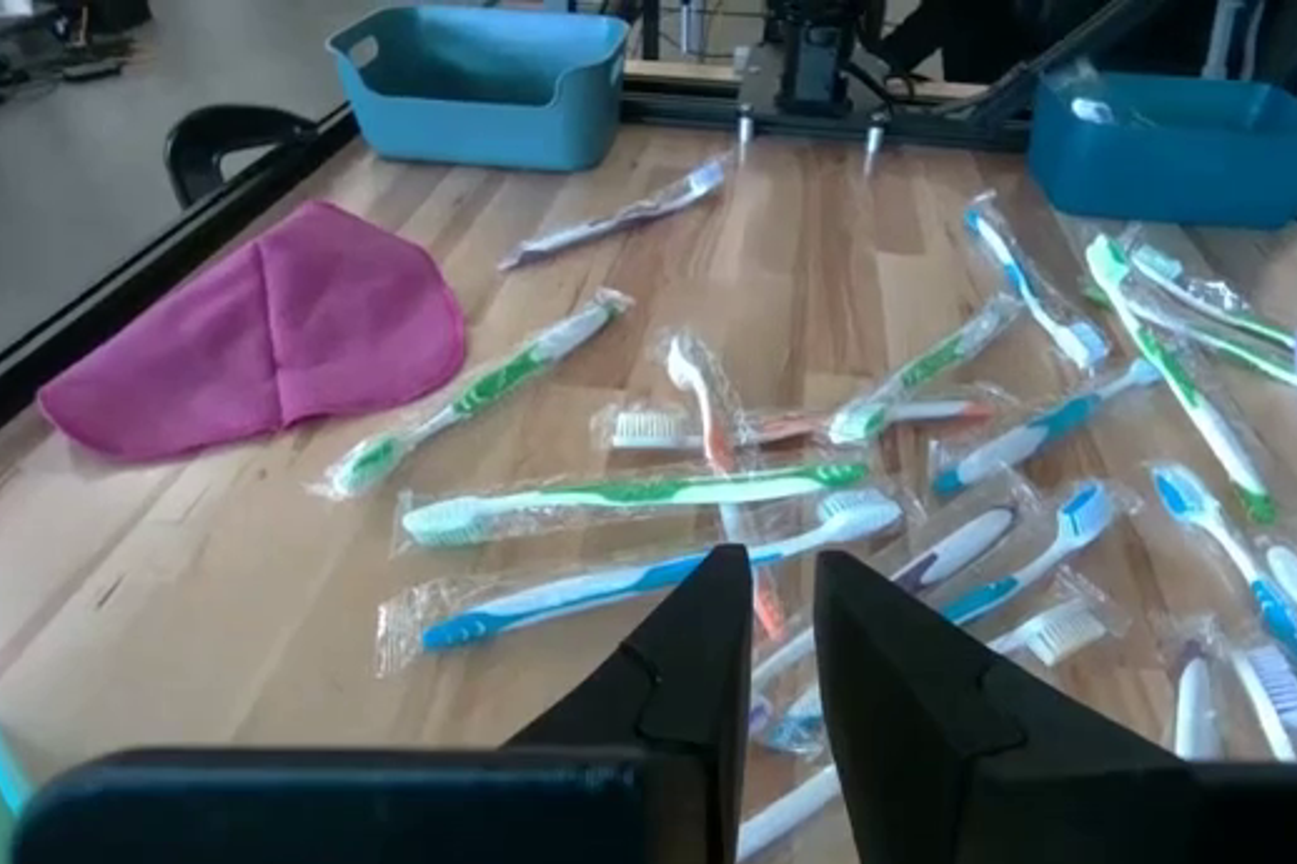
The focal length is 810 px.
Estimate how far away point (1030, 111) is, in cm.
65.9
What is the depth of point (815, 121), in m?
0.673
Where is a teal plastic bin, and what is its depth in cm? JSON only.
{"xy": [507, 73], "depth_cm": 67.5}
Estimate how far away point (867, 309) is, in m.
0.472
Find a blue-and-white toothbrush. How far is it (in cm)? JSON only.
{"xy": [1012, 449], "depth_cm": 37.1}
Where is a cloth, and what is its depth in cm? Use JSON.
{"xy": [311, 329], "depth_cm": 41.3}
